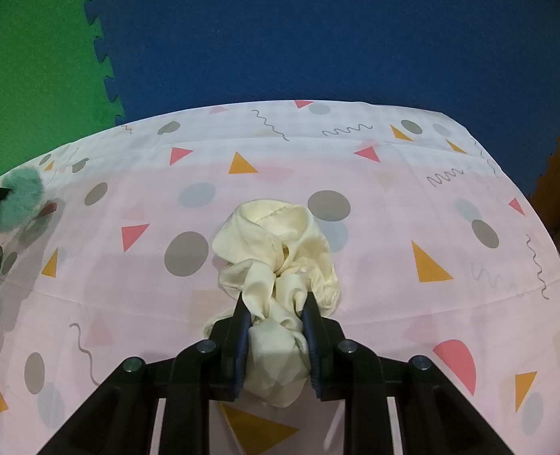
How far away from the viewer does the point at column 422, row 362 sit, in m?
Around 0.062 m.

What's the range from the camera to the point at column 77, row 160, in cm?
It's about 25.2 cm away.

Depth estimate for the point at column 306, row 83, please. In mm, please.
The camera is 297 mm from the point at column 306, row 83.

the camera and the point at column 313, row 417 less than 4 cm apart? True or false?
false

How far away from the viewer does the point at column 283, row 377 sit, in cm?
Close to 8.1 cm.

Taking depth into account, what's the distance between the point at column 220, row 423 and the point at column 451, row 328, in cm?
They're about 13.2 cm apart.

